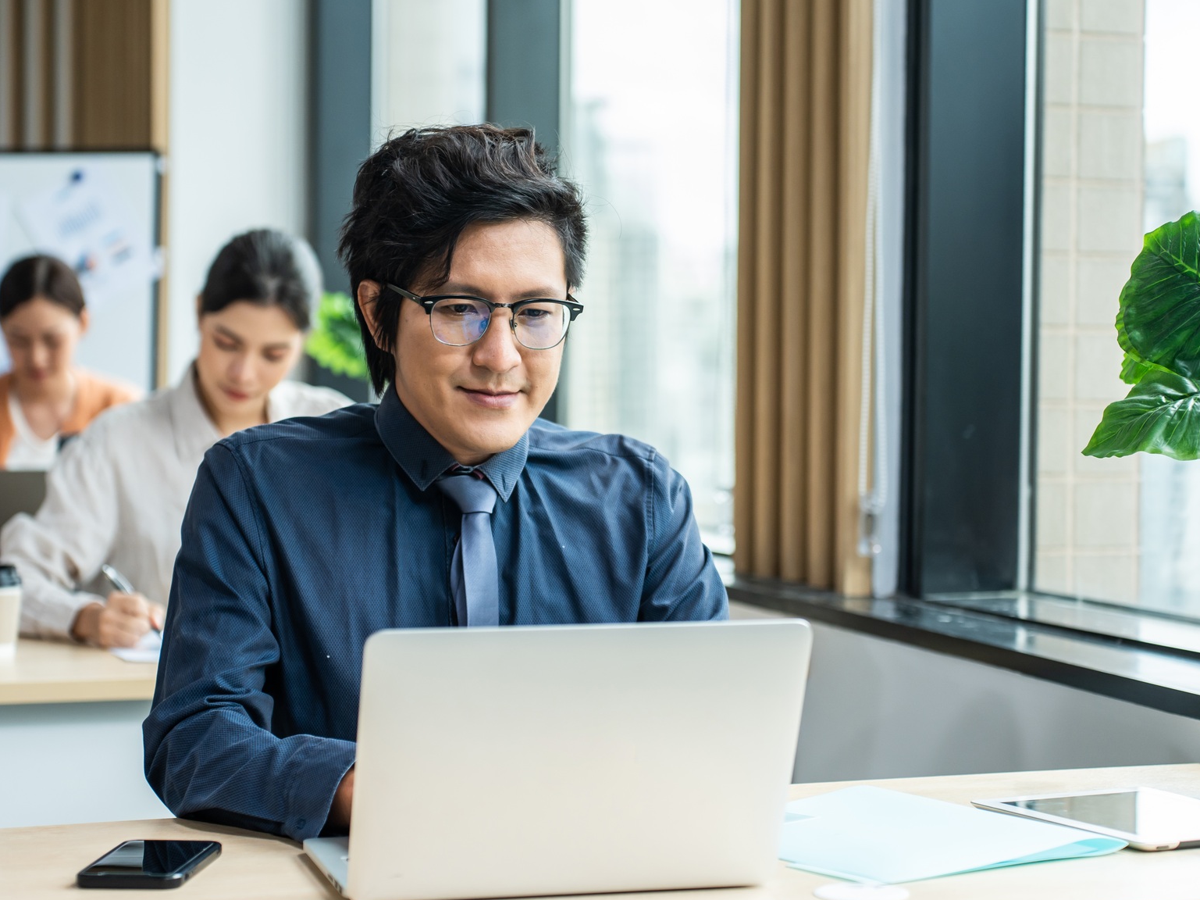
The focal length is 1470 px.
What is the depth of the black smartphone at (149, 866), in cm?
114.7
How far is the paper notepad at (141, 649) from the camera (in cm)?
237.3
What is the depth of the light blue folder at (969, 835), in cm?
126.8
